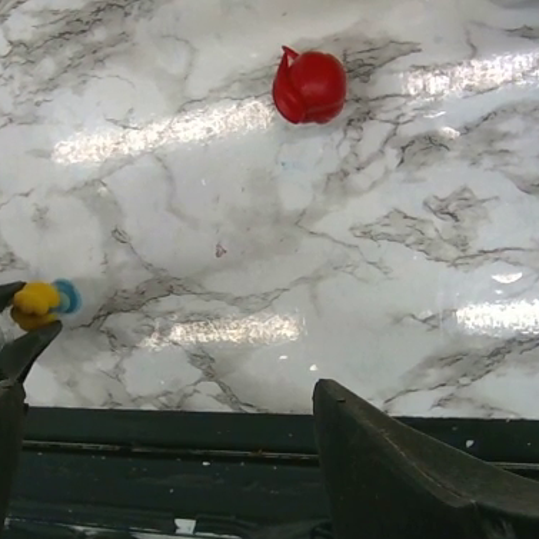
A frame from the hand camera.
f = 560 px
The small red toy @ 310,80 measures 3.5 cm across.
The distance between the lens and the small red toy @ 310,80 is 26.9 cm.
